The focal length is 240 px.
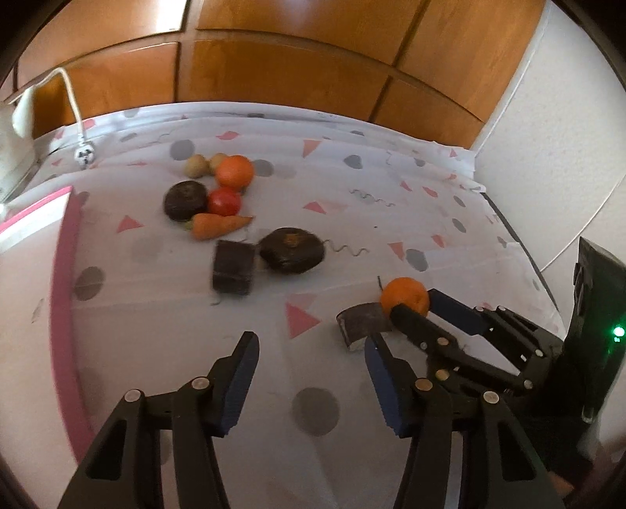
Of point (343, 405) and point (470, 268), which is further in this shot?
point (470, 268)

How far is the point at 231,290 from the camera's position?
147 mm

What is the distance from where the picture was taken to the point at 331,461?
111 mm

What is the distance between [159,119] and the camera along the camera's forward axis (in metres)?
0.273

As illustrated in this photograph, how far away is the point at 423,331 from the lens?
0.446 ft

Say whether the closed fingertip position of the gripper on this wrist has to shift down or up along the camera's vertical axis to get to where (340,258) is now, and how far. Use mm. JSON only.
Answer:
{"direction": "up", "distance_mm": 47}

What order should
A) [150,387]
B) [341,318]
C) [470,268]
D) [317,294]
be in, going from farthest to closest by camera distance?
[470,268] → [317,294] → [341,318] → [150,387]

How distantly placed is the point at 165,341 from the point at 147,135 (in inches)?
12.18

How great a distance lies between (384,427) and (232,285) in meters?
0.137

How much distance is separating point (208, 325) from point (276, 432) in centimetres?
7.9

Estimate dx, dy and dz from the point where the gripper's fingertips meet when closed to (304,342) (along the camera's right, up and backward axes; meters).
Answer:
(-0.004, -0.012, -0.026)

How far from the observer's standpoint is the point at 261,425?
11.5cm

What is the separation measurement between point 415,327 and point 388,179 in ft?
0.860

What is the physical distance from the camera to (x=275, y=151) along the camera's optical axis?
27.2cm

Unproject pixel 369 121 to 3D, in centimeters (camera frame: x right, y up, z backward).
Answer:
(12.8, 32.5, -43.4)

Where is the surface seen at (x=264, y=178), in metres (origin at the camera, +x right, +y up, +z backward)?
(-0.051, 0.105, -0.252)

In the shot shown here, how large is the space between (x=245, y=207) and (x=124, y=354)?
6.46 inches

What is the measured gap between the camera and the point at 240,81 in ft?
0.976

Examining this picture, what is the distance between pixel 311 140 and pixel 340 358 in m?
0.264

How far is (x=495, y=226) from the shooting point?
397 millimetres

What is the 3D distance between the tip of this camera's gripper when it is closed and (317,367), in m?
0.032

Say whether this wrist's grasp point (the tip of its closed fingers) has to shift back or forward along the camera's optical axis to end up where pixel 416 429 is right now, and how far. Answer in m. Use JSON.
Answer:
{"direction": "back", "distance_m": 0.074}

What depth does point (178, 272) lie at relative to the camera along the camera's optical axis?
156 millimetres

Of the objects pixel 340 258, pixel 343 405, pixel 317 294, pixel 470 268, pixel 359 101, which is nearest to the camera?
pixel 343 405

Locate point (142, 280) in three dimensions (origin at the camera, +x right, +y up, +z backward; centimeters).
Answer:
(-12.1, -0.6, -14.3)

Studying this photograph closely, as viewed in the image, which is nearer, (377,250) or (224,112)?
(377,250)

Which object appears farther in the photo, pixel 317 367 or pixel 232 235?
pixel 232 235
